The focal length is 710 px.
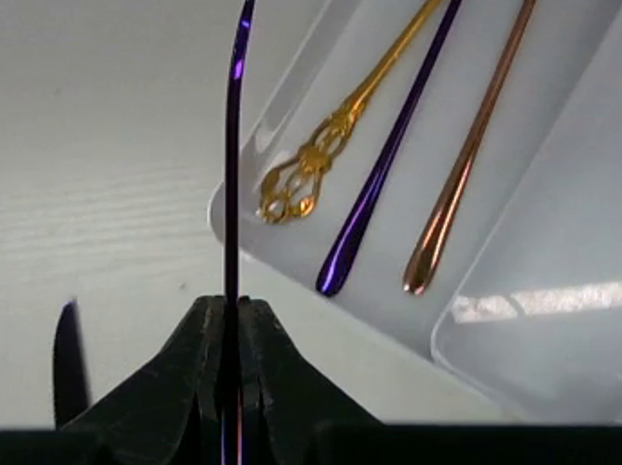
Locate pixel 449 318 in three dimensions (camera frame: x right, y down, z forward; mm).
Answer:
(57, 35, 305)

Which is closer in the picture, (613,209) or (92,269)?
(613,209)

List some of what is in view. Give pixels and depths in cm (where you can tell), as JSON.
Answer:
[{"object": "purple spoon", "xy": [233, 130]}, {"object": "white tray", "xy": [615, 110], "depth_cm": 30.4}]

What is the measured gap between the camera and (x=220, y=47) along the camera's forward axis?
1.075 ft

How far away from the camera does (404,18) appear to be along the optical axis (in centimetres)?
31.7

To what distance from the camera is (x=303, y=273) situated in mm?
313

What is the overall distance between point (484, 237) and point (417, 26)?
0.10 m

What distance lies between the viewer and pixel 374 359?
0.31 metres

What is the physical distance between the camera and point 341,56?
1.044 feet

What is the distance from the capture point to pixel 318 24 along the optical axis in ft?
1.05

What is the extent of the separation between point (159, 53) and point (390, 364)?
178 millimetres

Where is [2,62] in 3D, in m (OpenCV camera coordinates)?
(-0.155, -0.086, 0.339)

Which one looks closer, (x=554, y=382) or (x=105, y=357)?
(x=554, y=382)

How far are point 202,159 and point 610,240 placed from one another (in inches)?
6.90

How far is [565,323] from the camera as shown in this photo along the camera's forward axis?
0.30 metres

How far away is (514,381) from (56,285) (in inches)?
8.16

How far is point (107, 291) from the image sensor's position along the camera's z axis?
12.77 inches

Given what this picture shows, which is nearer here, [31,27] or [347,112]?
[347,112]
